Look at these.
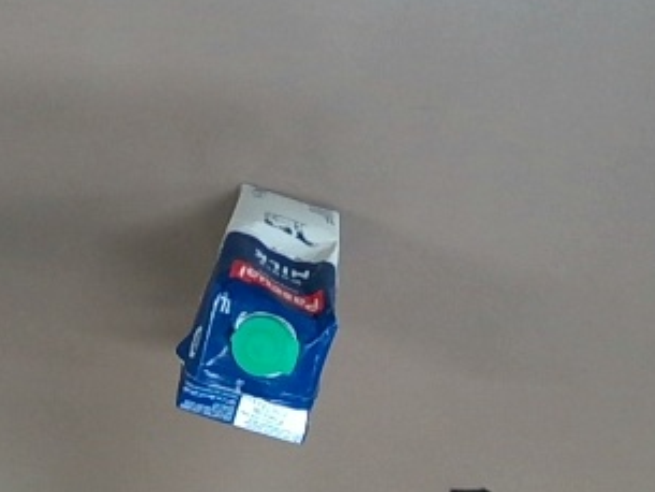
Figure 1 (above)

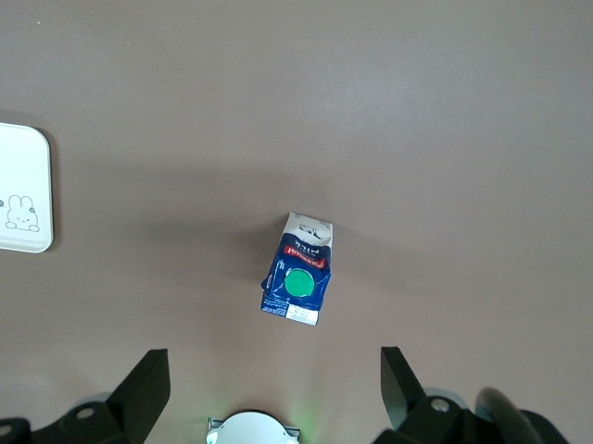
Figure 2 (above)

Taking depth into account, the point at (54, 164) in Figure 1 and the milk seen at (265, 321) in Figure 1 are 26cm apart.
